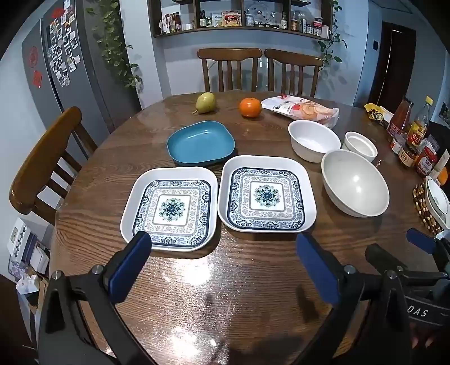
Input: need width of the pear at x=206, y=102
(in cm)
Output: 5.7 cm.
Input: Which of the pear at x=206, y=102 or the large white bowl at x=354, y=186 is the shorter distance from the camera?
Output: The large white bowl.
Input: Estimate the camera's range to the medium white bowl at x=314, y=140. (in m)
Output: 0.351 m.
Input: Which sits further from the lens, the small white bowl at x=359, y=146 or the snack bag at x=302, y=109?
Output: The snack bag.
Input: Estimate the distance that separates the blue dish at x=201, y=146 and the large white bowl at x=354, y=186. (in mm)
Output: 322 mm.
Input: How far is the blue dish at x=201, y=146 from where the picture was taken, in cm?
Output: 35.7 cm.
